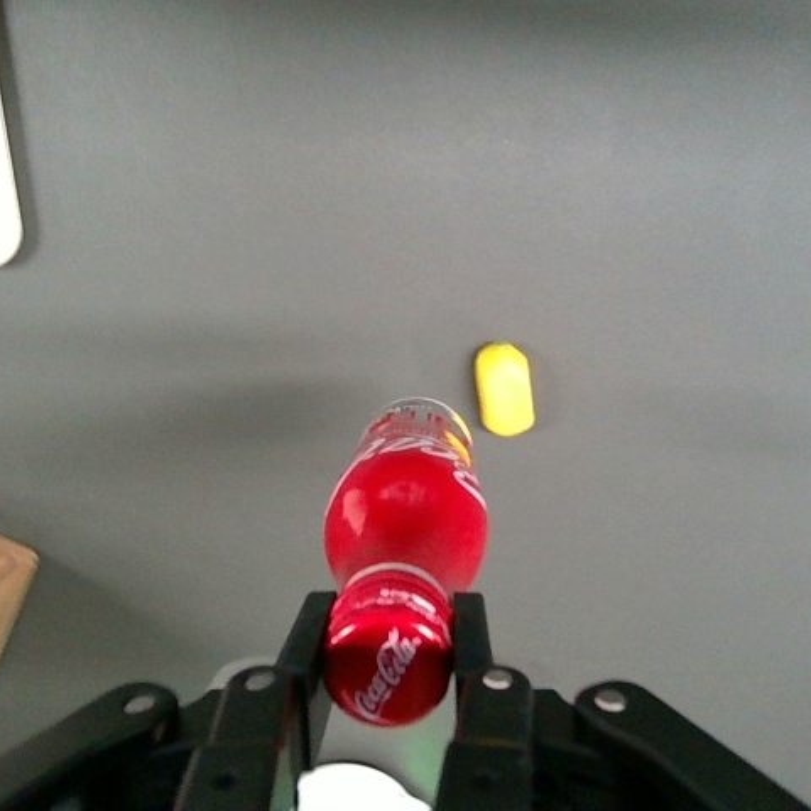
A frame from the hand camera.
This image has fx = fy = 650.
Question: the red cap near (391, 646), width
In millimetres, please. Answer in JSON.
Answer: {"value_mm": 24}

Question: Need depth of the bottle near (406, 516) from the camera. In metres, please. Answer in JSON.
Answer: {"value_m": 0.174}

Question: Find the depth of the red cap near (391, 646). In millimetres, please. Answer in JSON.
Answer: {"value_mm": 123}

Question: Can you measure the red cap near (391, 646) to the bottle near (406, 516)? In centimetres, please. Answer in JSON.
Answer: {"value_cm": 5.4}

